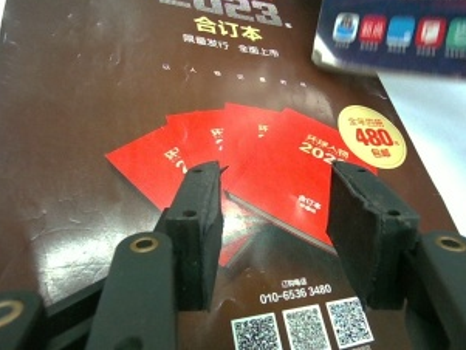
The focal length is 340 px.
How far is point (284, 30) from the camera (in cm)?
21.6
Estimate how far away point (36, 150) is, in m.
0.12
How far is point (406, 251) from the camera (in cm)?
7.1
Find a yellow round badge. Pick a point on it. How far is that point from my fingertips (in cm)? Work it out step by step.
Where the fingertips would meet: at (277, 186), depth ≈ 11.4 cm
Yellow round badge: at (373, 138), depth ≈ 19.1 cm
Forward = object depth − fingertip depth = 19.1 − 11.4 = 7.7 cm
Right of the fingertips ≈ 6.2 cm
Down from the fingertips ≈ -2.2 cm
Distance = √(forward² + right² + down²) = √(7.7² + 6.2² + (-2.2)²) = 10.1 cm
